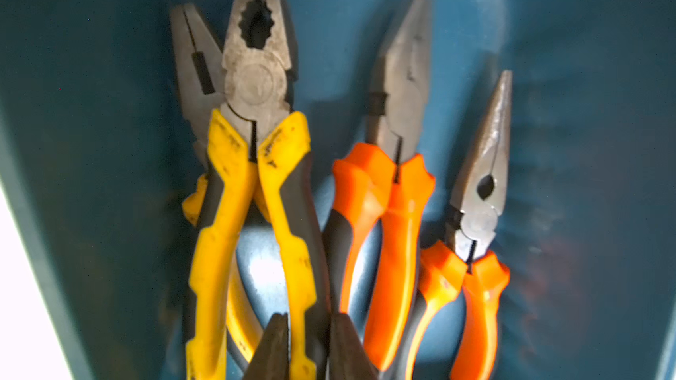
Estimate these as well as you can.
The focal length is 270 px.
Is the closest approach of the TCP's axis to the largest yellow pliers near (259, 151) within 2.9cm?
A) No
B) Yes
A
Along the approach vector, what's the offset from the TCP to the largest yellow pliers near (259, 151)? (Unit: centimetres)
1.1cm
i need the depth for the dark teal storage box near (575, 13)
A) 9.2cm
B) 4.7cm
A
The dark teal storage box near (575, 13) relative to the end effector axis, up/down, as seen from the wrist camera?
A) down by 9.3cm
B) up by 9.3cm
B
Estimate how far the dark teal storage box near (575, 13) sits to the left or right of the gripper tips.
A) right by 9.1cm
B) left by 9.1cm
A
